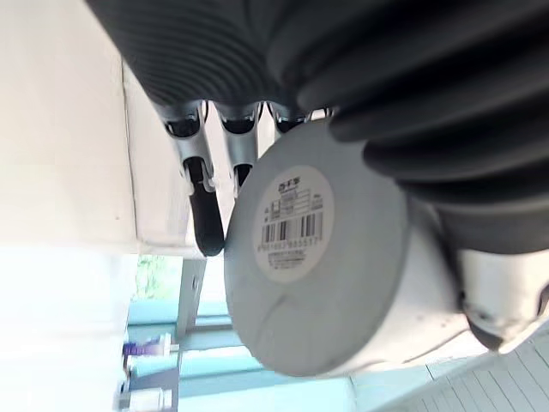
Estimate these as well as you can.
* **distance from pixel (147, 50) to pixel (310, 377) (m):** 0.11
* **distance from pixel (302, 264) to pixel (444, 269) (m):** 0.04
* **distance from pixel (212, 251) to pixel (244, 174) (m):** 0.05
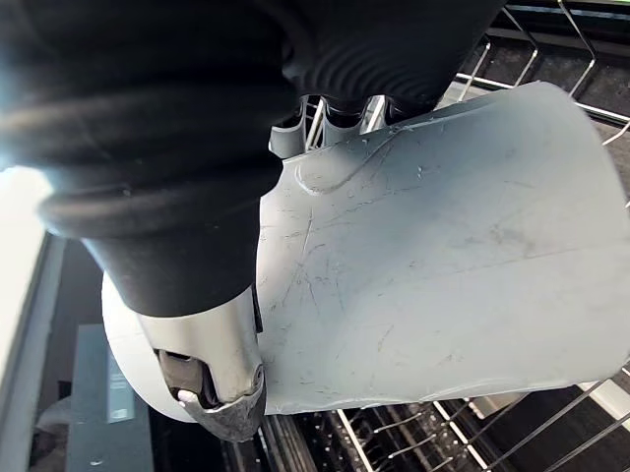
* **distance from pixel (497, 347) to pixel (301, 169) (m):** 0.07
* **distance from pixel (432, 270) to pixel (180, 260) (m):** 0.06
* **distance from pixel (383, 40) to pixel (527, 262) (m):** 0.06
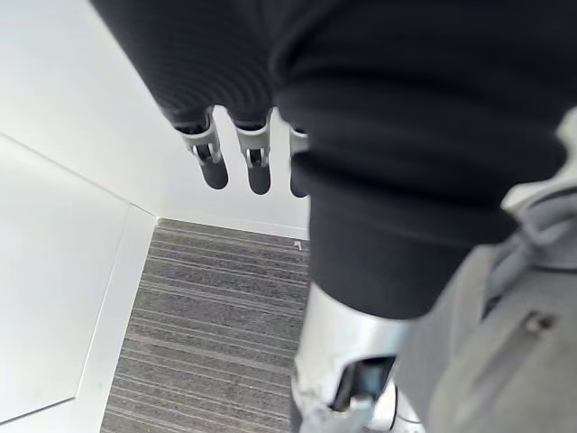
* **distance from pixel (323, 385) to pixel (444, 209) (m):** 0.06
* **distance from pixel (171, 284) to pixel (13, 298) (m):** 0.24
* **distance from pixel (232, 381) to pixel (224, 245) (m):** 0.27
